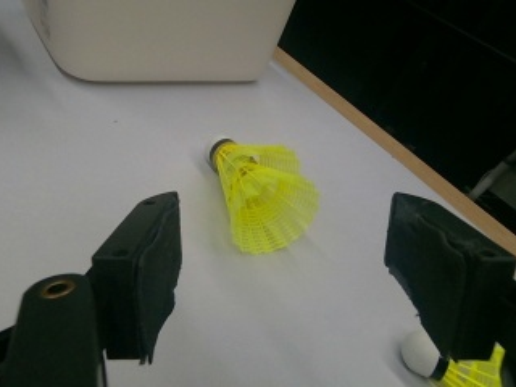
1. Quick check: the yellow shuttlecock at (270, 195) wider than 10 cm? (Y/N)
N.
